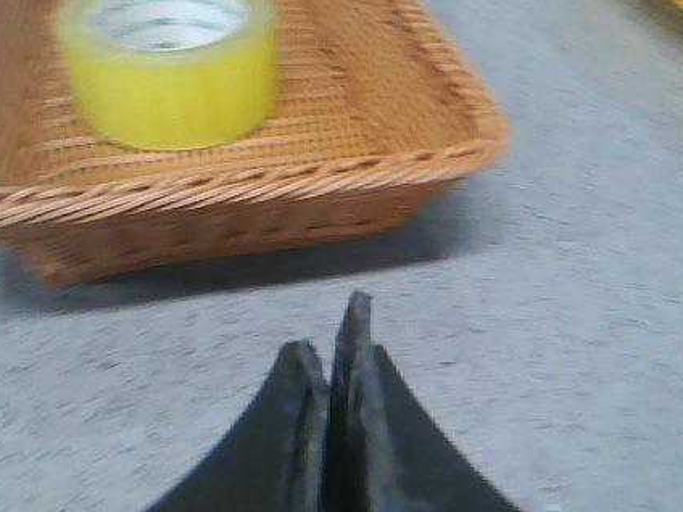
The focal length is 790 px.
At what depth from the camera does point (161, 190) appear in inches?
11.46

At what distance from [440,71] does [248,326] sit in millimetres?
152

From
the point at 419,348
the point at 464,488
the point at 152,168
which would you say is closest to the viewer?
the point at 464,488

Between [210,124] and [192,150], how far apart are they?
18mm

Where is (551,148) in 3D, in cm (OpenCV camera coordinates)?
(11.8, -6.0, 44.3)

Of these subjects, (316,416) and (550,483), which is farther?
(550,483)

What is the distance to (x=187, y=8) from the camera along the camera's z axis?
0.445 meters

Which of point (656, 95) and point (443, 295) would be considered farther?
point (656, 95)

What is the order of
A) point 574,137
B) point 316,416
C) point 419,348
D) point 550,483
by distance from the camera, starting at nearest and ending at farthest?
point 316,416 < point 550,483 < point 419,348 < point 574,137

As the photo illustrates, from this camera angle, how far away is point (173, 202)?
0.292 metres

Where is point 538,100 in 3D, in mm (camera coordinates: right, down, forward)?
(121, -95, 482)

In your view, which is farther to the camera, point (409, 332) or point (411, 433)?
point (409, 332)

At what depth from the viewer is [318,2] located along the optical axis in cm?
52.2

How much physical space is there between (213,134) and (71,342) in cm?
13.2

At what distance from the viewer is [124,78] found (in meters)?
0.375

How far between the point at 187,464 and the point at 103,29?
239mm

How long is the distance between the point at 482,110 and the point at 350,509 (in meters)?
0.278

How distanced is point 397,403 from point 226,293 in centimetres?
25.5

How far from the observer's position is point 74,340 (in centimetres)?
32.6

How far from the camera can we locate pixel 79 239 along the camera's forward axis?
1.028 ft

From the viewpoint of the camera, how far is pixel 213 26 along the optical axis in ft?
1.464

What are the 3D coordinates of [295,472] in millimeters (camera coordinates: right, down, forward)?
(-5, 22, 83)

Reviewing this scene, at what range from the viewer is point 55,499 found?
0.274 metres
